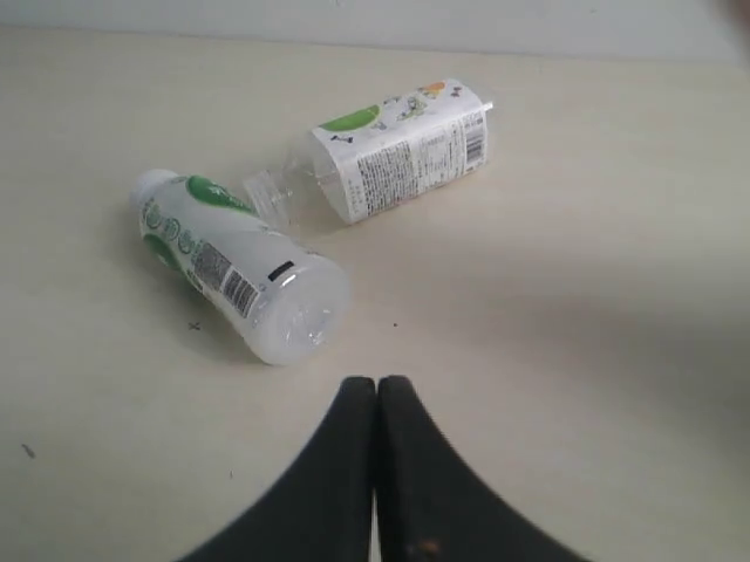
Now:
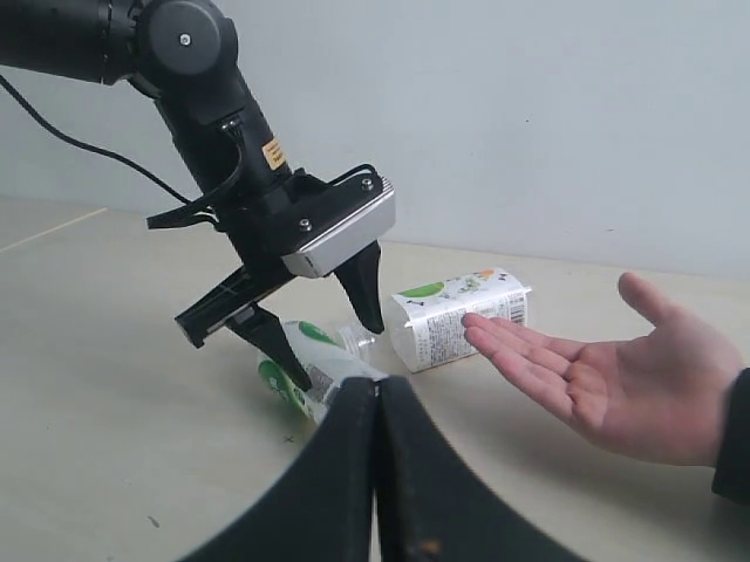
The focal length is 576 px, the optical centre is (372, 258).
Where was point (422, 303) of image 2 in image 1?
[350, 139]
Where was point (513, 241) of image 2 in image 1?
[472, 34]
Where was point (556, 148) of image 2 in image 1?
out of view
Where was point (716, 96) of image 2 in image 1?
out of view
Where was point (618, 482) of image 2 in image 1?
[595, 355]
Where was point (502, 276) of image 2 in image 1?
[455, 91]
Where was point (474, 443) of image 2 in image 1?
[421, 315]
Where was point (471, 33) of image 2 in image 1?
out of view
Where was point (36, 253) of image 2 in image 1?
out of view
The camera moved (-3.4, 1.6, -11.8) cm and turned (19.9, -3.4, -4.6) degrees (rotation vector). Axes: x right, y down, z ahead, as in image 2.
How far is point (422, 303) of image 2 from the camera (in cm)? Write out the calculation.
In image 1: (350, 139)
Lens distortion: small
Without the rotation = (350, 139) rotated by (-19.9, 3.4, 4.6) degrees = (386, 341)
Parallax in y = 341 - 303 = 38 px
Pixels from centre = 341 - 258 = 83 px
Depth = (focal length * move down - pixels from centre * move ahead) / parallax = (576 * 1.6 - 83 * (-11.8)) / 38 = (921.6 - (-979.4)) / 38 = 1901 / 38 = 50.0 cm
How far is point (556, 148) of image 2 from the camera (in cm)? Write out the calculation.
In image 1: out of view, so can't triangulate
Depth: about 65.1 cm
